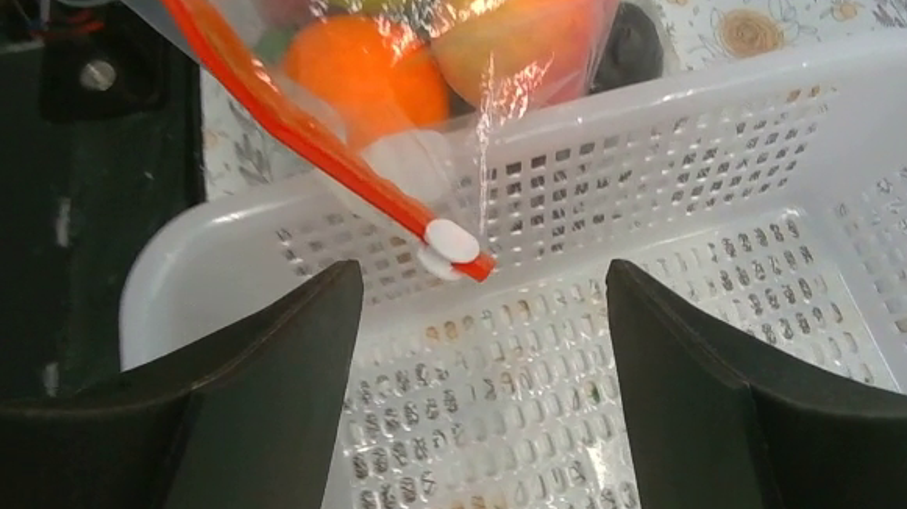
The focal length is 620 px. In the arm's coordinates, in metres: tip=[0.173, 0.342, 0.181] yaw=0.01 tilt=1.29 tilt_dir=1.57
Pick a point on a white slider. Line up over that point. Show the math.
White slider: pixel (451, 249)
Going straight down, the gripper lands at: (473, 372)
Gap right in the image ≈ -0.008 m
Gap up in the image ≈ 0.011 m
Image right, in the arm's axes = (cos(yaw), sin(yaw)) = (cos(0.01), sin(0.01)) = (1.000, 0.010)
Image up, in the arm's axes = (-sin(yaw), cos(yaw)) = (-0.010, 1.000)
Move = gap right × image right + gap up × image up = -0.008 × (1.000, 0.010) + 0.011 × (-0.010, 1.000) = (-0.008, 0.011) m
New position = tip + move = (0.173, 0.342) + (-0.008, 0.011) = (0.165, 0.353) m
Distance to move = √((-0.008)² + 0.011²) = 0.014 m
Lined up to begin with (within 0.02 m)? 0.014 < 0.02, so yes
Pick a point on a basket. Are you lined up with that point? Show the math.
Basket: pixel (550, 353)
Going straight down, the gripper lands at: (473, 372)
Gap right in the image ≈ 0.038 m
Gap up in the image ≈ 0.010 m
Image right, in the arm's axes = (cos(yaw), sin(yaw)) = (cos(0.01), sin(0.01)) = (1.000, 0.010)
Image up, in the arm's axes = (-sin(yaw), cos(yaw)) = (-0.010, 1.000)
Move = gap right × image right + gap up × image up = 0.038 × (1.000, 0.010) + 0.010 × (-0.010, 1.000) = (0.038, 0.010) m
New position = tip + move = (0.173, 0.342) + (0.038, 0.010) = (0.211, 0.352) m
Distance to move = √(0.038² + 0.010²) = 0.039 m
Lined up (within 0.02 m)? 0.039 ≥ 0.02, so no
